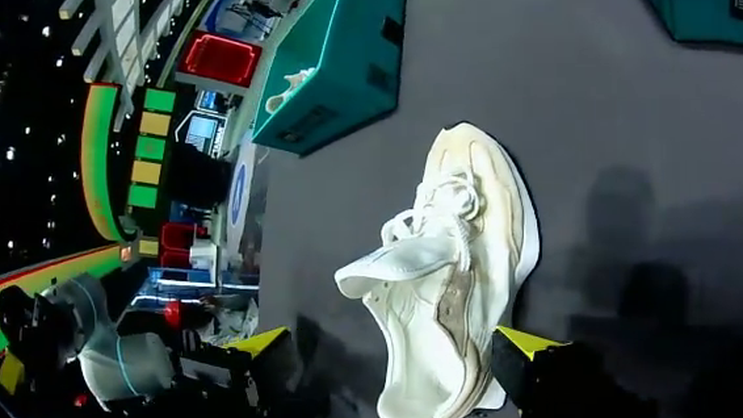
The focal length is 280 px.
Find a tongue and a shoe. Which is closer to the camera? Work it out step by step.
Tongue: pixel (407, 259), depth ≈ 16.3 cm
Shoe: pixel (452, 266), depth ≈ 18.3 cm
Depths: 16.3 < 18.3
Closer to the camera: tongue
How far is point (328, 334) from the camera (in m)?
0.489
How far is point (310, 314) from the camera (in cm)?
55.0
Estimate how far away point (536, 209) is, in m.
0.236
